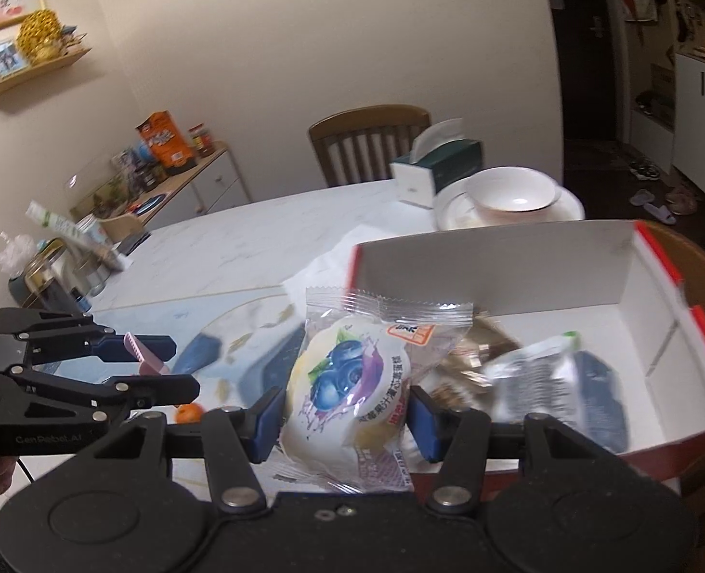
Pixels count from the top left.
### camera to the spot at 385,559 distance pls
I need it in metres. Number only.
0.040

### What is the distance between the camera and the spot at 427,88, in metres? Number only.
1.090

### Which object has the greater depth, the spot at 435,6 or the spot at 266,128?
spot at 266,128

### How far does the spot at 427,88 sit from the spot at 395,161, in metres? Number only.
0.741

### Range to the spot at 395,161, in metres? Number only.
0.560

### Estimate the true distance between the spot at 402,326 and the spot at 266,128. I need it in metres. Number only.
1.342

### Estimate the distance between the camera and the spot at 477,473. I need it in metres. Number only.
0.061

